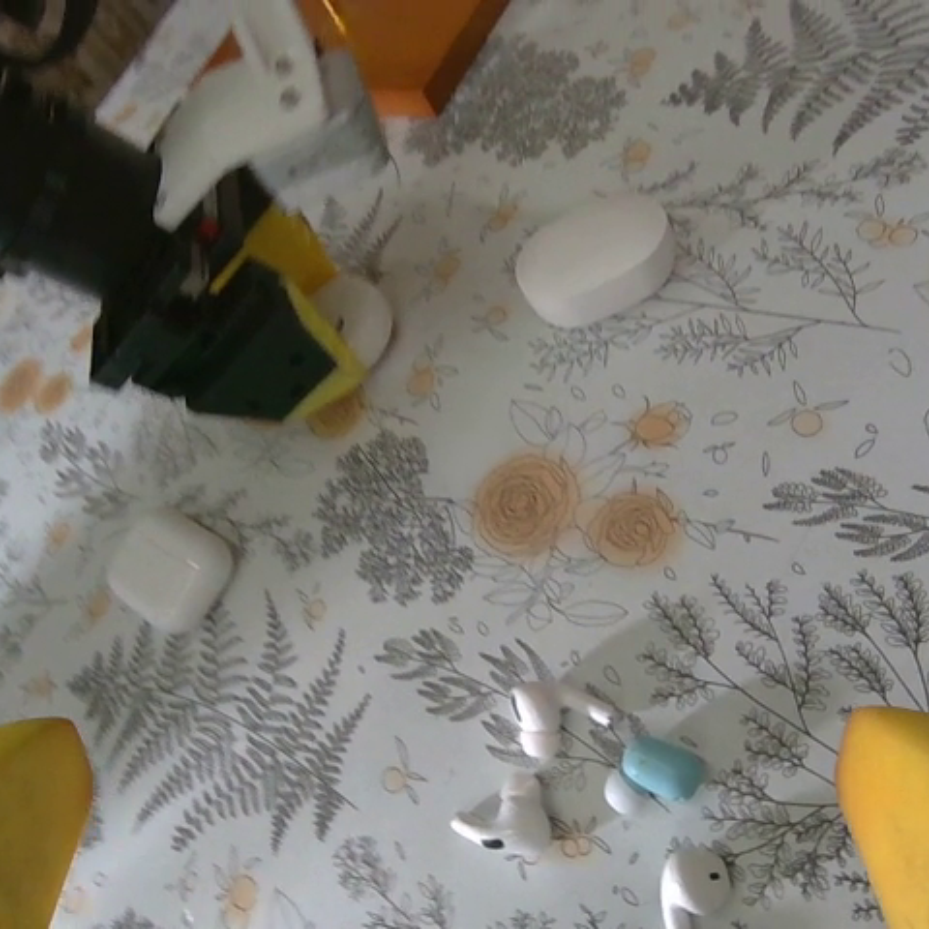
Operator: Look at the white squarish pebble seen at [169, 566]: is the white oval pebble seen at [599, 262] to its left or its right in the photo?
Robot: Right
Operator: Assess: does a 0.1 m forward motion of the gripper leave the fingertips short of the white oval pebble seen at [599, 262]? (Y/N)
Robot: Y
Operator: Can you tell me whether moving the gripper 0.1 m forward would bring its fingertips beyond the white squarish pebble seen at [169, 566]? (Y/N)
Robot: N
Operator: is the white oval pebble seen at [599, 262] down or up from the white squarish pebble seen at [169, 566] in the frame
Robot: Up
